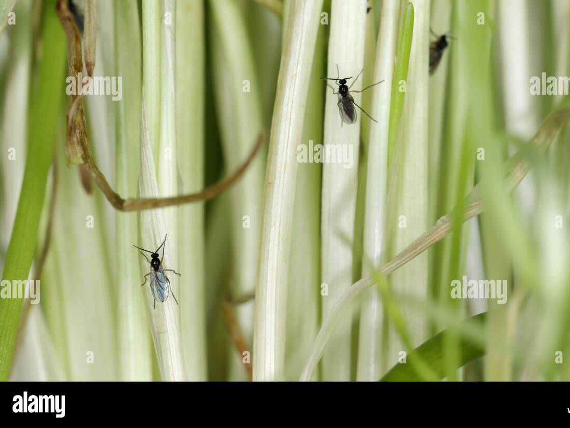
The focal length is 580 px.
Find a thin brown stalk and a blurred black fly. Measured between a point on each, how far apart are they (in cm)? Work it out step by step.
Thin brown stalk: at (82, 138), depth ≈ 3.2 cm
Blurred black fly: at (158, 274), depth ≈ 3.5 cm
Difference in the image plane ≈ 0.9 cm
Depth difference = 3.5 − 3.2 = 0.3 cm
Total distance = √(difference in the image plane² + depth difference²) = √(0.9² + 0.3²) = 0.9 cm
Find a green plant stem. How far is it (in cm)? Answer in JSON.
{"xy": [476, 349], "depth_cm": 3.4}
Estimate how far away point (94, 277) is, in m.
0.042
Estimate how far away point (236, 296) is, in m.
0.042
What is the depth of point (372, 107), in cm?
3.6
